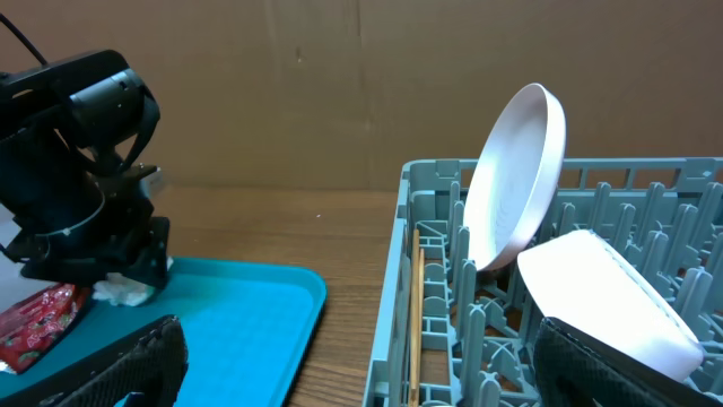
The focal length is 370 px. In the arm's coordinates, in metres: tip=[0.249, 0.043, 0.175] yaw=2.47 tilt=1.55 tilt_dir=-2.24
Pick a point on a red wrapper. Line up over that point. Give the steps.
Red wrapper: pixel (36, 320)
Spot straight below the gripper: below the picture
Gap right in the picture ~ -0.322 m
Gap up in the picture ~ 0.193 m
Picture right, in the arm's axes = (cos(yaw), sin(yaw)) = (cos(2.47), sin(2.47)) = (-0.783, 0.622)
Picture up, in the arm's axes = (-sin(yaw), cos(yaw)) = (-0.622, -0.783)
Move = gap right * picture right + gap up * picture up = -0.322 * (-0.783, 0.622) + 0.193 * (-0.622, -0.783) = (0.132, -0.351) m
Goal = tip + move = (0.249, 0.043) + (0.132, -0.351) = (0.381, -0.308) m
Length of the move = sqrt(0.132**2 + (-0.351)**2) = 0.375 m
Lined up before the move (within 0.02 m)? 0.375 >= 0.02, so no
